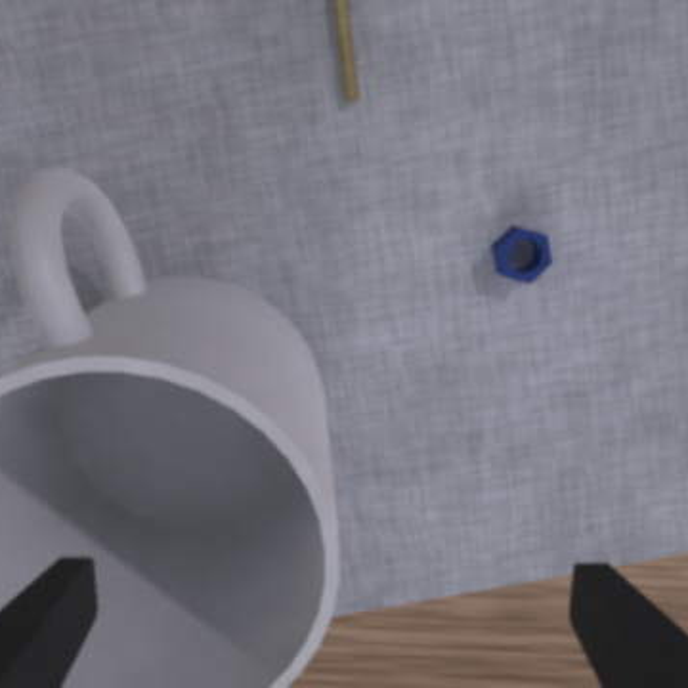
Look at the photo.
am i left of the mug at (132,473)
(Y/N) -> N
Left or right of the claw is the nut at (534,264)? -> right
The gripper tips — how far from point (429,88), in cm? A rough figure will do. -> 16 cm
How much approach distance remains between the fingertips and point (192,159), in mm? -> 122 mm
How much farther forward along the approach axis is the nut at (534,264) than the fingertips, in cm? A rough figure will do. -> 12 cm
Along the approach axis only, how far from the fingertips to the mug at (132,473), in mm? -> 120 mm
